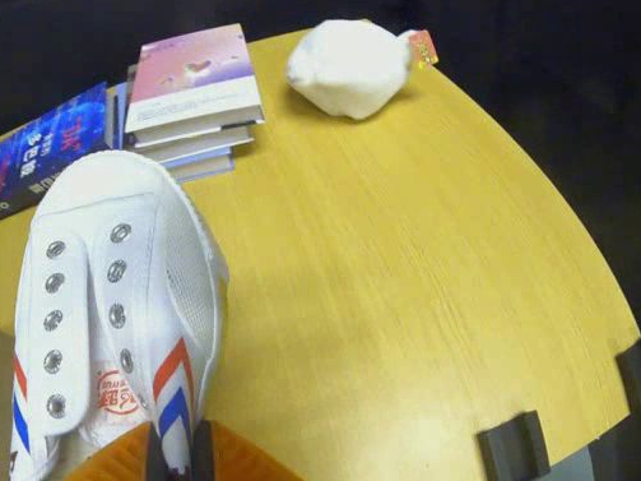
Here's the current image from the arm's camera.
Guess how far the wooden table at (417, 272) is from the lens. Tell me briefly. Answer: The wooden table at (417, 272) sits about 40.2 centimetres away.
Give me the range from the camera to the spot at pixel (97, 304). Tell me briefly. Answer: Around 12.8 centimetres.
Measured from the camera, is the white canvas shoe at (111, 297) farther than the blue book at (41, 151)? Return a boolean. Answer: false
Depth of the spot at pixel (84, 166) from the viewer? Tell me briefly. Answer: Around 15.5 centimetres.
I wonder if the spot at pixel (264, 388) is further away from the camera than the spot at pixel (145, 79). Return a boolean. Answer: false
which of the spot at pixel (459, 470) and the white plush at (351, 68) does the camera see from farther away
Tell me briefly. Answer: The white plush at (351, 68) is further away.
